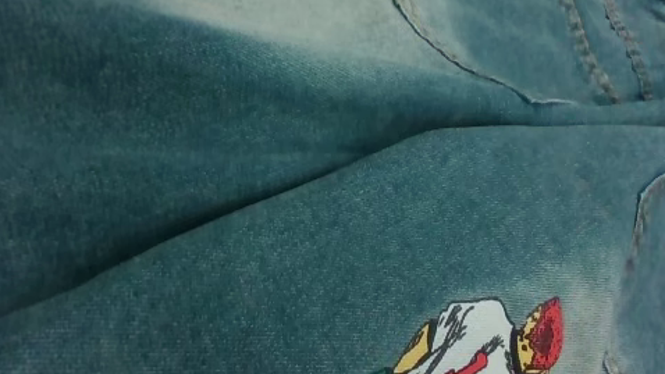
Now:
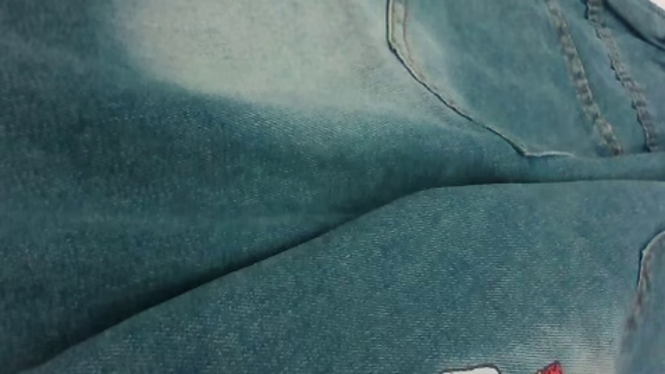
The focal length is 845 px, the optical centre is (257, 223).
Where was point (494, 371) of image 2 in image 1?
[498, 304]
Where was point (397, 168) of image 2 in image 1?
[404, 111]
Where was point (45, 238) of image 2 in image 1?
[71, 170]
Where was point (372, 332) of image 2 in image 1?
[384, 265]
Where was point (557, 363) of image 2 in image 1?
[556, 298]
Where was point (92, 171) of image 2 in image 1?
[113, 108]
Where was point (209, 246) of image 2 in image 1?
[227, 182]
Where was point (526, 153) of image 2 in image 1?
[531, 100]
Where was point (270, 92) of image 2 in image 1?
[281, 35]
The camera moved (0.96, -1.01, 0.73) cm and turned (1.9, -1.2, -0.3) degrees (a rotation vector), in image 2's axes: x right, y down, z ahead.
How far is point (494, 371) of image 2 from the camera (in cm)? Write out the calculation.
Same point in image 1: (498, 304)
Lens distortion: small
Without the rotation = (498, 304) rotated by (-1.9, 1.2, 0.3) degrees = (518, 334)
Disparity in y = 334 - 371 = -37 px
Pixels from centre = 334 - 223 = 111 px
Depth = (focal length * move down - pixels from centre * move ahead) / disparity = (845 * (-1.01) - 111 * 0.73) / (-37) = (-853.45 - 81.03) / (-37) = -934.48 / (-37) = 25.3 cm
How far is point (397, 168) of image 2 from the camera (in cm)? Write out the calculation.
Same point in image 1: (404, 111)
Lens distortion: small
Without the rotation = (404, 111) rotated by (-1.9, 1.2, 0.3) degrees = (422, 140)
Disparity in y = 140 - 168 = -28 px
Pixels from centre = 140 - 223 = -83 px
Depth = (focal length * move down - pixels from centre * move ahead) / disparity = (845 * (-1.01) - (-83) * 0.73) / (-28) = (-853.45 - (-60.59)) / (-28) = -792.86 / (-28) = 28.3 cm
